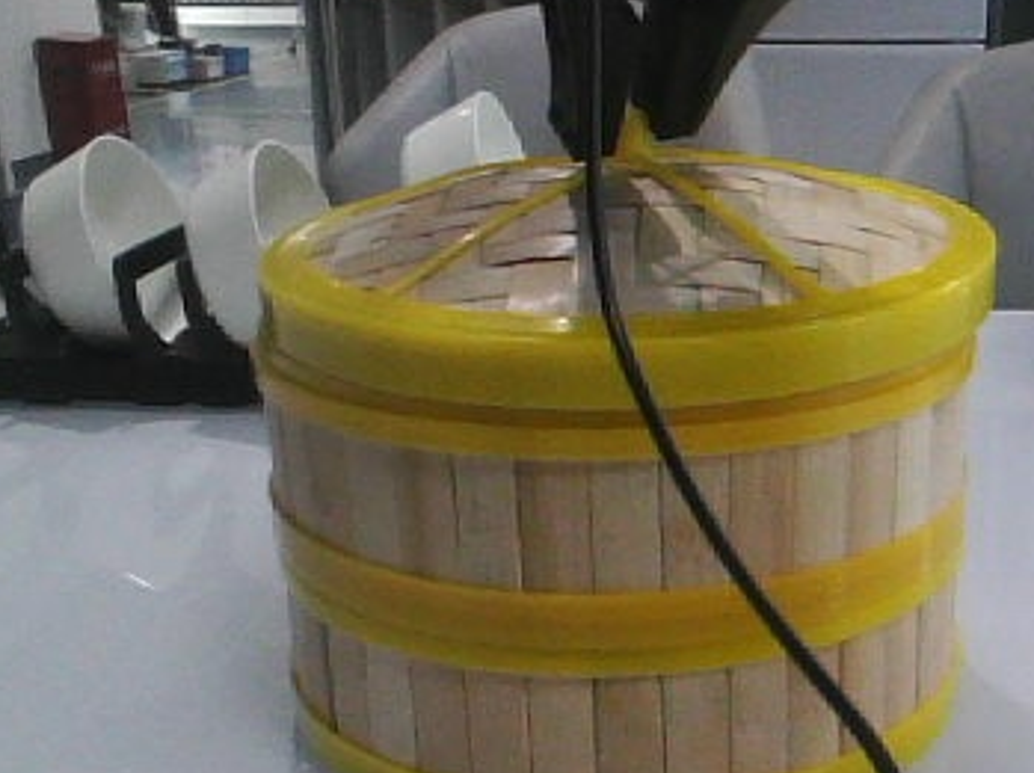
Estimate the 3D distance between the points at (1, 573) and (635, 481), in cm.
35.0
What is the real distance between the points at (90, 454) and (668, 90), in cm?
43.6
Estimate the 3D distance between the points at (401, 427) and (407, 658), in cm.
6.6
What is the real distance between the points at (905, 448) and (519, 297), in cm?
11.0
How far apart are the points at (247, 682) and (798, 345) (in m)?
0.25
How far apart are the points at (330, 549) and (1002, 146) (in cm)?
82.4
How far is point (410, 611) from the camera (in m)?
0.38
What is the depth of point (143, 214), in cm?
84.7
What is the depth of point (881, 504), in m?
0.40
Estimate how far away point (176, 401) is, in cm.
76.7
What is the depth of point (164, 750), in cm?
45.7
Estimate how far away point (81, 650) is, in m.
0.53
